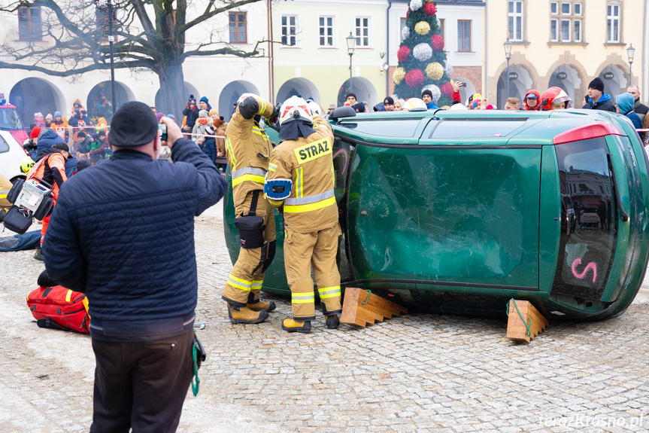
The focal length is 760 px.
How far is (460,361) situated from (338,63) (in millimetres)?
33249

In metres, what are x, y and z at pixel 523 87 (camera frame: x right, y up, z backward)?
(11.02, 7.14, -42.41)

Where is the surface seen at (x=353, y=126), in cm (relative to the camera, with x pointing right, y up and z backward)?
(25, 76, -646)

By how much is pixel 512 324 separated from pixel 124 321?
331cm

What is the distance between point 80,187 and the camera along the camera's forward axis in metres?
2.95

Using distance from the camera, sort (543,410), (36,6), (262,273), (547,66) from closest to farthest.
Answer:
(543,410) → (262,273) → (36,6) → (547,66)

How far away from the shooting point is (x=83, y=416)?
4391 millimetres

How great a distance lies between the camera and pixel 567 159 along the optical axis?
5453 millimetres

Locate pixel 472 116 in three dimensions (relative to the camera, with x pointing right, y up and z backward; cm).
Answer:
(118, 80, -608)

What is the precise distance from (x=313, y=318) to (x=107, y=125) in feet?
64.0

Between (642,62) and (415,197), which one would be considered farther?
(642,62)

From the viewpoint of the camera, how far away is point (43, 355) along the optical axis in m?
5.70

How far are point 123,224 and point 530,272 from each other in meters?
3.48

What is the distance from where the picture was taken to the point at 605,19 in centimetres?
4281

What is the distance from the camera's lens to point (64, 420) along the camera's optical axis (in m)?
4.33

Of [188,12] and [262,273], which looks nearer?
[262,273]

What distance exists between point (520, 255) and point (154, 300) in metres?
3.33

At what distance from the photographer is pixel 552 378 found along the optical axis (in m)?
4.77

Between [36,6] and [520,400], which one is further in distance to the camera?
[36,6]

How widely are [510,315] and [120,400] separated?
328cm

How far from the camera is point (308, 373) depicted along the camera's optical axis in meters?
5.07

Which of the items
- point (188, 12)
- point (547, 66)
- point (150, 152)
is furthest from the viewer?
point (547, 66)

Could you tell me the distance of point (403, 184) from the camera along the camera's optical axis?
6.02 m
